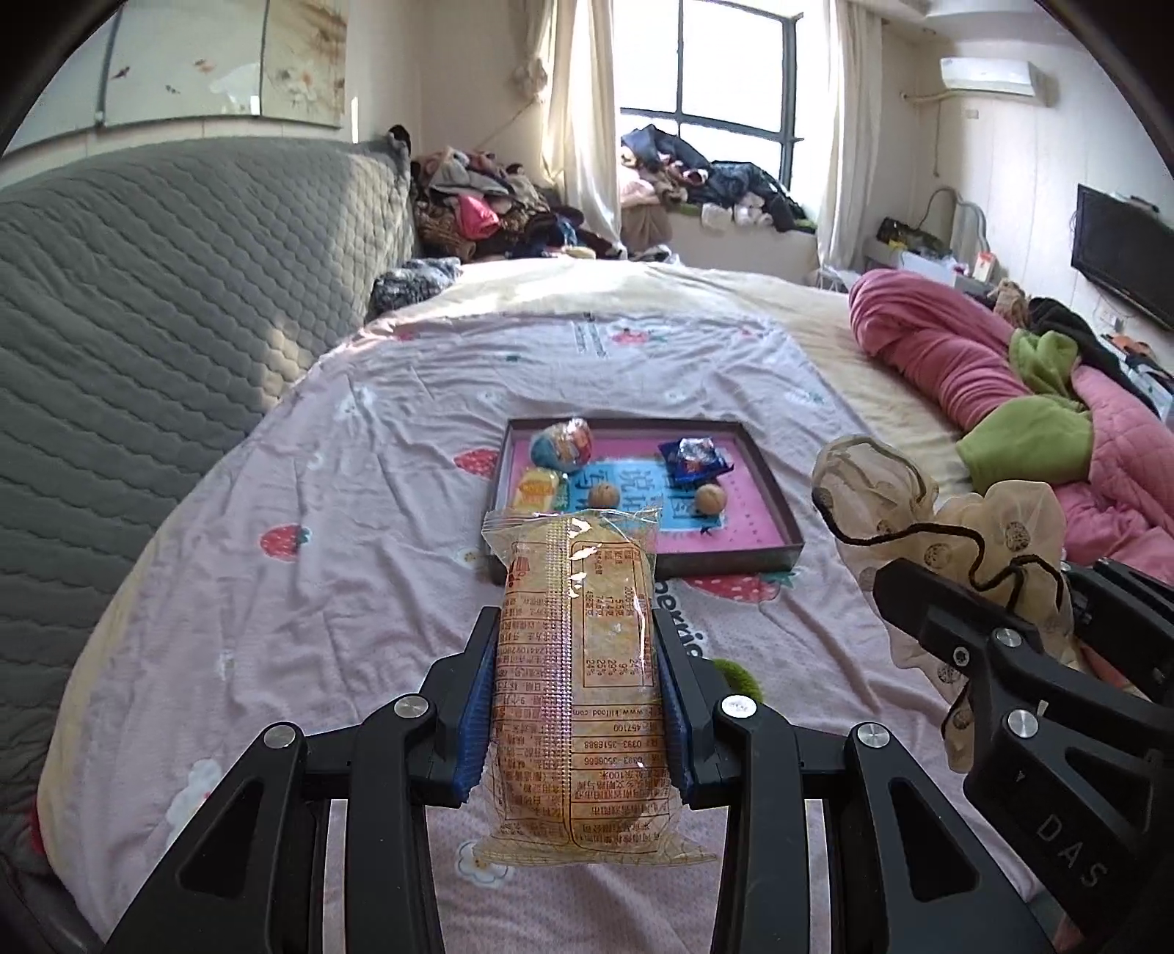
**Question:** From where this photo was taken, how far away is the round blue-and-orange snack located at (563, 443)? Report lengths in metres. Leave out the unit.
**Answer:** 0.491

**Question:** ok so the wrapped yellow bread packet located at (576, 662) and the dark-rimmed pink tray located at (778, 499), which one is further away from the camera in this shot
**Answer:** dark-rimmed pink tray

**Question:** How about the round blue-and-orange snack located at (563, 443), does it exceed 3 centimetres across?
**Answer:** Yes.

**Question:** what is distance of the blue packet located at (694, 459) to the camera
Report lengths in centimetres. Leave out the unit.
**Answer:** 50.6

